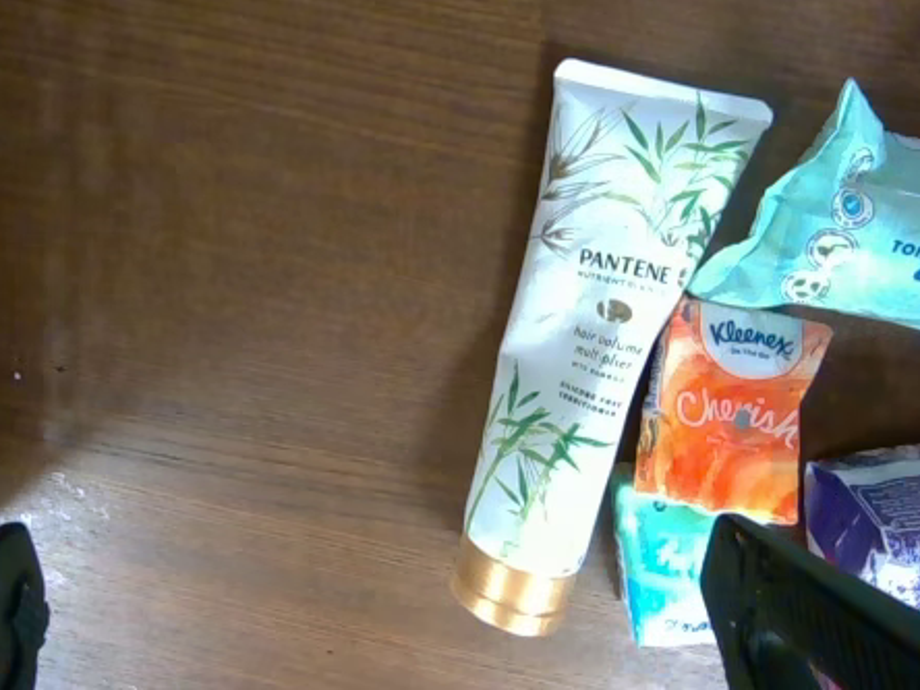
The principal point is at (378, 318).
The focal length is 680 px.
Using the camera's axis convention (x right, y down, z forward), give the vector in m that goes from the gripper's fingertips to the orange tissue pack. -> (0.129, -0.017, 0.144)
Estimate the Pantene tube's position minus the fingertip point, component-wise along the camera axes x right, y down, z forward, in m. -> (0.098, -0.096, 0.139)
